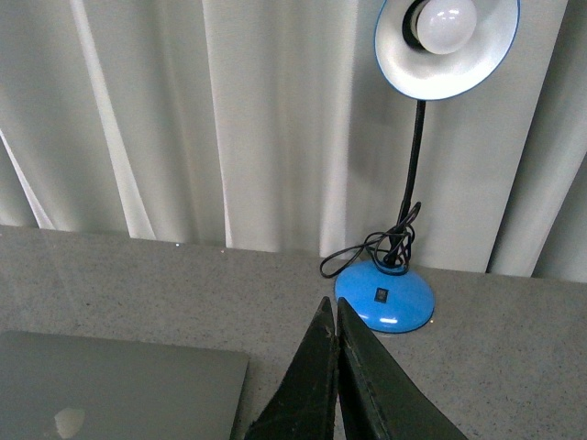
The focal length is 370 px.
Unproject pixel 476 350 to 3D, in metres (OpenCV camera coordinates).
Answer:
(0.223, 0.154, 0.442)

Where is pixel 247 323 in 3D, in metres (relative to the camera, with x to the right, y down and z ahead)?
(-0.060, 0.127, 0.471)

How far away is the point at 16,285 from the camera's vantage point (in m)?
0.522

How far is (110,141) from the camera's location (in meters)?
0.530

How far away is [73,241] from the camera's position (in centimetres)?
61.6

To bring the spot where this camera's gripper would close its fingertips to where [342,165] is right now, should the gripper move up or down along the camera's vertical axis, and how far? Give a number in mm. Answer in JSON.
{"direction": "up", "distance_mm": 103}

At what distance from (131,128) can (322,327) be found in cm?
51.0

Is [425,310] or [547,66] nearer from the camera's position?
[547,66]

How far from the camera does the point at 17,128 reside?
539mm

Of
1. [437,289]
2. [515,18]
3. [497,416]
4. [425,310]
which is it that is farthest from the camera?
[437,289]

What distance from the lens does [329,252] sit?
1.933ft

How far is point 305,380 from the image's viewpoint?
0.069 meters

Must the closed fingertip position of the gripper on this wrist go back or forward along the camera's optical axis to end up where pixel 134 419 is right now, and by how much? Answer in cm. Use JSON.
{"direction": "forward", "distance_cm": 24.9}

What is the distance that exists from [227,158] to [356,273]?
0.810 feet

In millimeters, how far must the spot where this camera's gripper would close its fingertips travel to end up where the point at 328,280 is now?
452

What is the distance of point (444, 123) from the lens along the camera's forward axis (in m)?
0.457

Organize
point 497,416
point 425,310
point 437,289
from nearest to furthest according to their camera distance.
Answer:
point 497,416, point 425,310, point 437,289

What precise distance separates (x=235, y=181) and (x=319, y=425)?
0.498 m

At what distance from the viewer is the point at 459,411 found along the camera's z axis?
1.235ft

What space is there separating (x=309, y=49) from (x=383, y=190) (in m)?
0.219

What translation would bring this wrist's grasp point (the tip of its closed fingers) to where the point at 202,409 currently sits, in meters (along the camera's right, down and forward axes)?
(-0.099, 0.161, 0.259)

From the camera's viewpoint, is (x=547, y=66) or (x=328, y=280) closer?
(x=547, y=66)

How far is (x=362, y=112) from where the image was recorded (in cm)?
46.7

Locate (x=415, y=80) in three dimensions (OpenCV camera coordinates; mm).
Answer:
(115, -136, 342)

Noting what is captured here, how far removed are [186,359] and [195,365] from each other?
0.044 ft

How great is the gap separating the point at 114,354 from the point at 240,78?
36.2 cm

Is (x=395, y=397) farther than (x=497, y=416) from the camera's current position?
No
